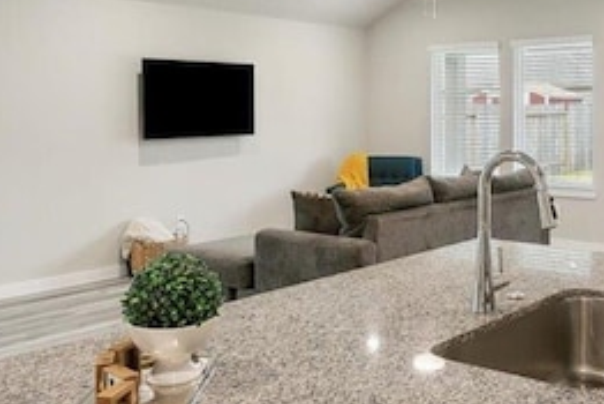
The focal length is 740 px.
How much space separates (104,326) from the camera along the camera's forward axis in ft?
17.5

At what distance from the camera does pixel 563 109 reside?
6.83 meters

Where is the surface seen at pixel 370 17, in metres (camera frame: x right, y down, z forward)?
(0.78, -2.10, 8.29)

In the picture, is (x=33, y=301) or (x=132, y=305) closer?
(x=132, y=305)

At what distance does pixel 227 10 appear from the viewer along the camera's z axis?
728 cm

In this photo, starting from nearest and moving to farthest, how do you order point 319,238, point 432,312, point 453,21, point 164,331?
point 164,331 → point 432,312 → point 319,238 → point 453,21

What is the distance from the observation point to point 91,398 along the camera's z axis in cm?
140

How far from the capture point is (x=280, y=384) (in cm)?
140

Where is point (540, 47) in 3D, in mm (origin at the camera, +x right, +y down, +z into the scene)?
(2338, -1515, 6900)

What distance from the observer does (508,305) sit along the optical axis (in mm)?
1801

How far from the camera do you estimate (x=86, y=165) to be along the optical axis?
6.51m

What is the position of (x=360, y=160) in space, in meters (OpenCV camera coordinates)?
(0.66, -0.45, 8.03)

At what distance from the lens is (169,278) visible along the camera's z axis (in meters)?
1.37

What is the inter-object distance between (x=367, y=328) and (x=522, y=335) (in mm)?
398

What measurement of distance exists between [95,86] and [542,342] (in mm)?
5340

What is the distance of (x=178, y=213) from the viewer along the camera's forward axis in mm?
7150

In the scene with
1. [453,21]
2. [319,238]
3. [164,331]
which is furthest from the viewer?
[453,21]

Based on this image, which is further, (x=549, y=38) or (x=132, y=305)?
(x=549, y=38)

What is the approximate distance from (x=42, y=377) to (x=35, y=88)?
16.6 feet

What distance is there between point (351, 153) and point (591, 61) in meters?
3.03

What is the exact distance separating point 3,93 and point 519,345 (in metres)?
5.16

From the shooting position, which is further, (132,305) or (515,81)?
(515,81)

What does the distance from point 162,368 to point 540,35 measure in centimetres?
633
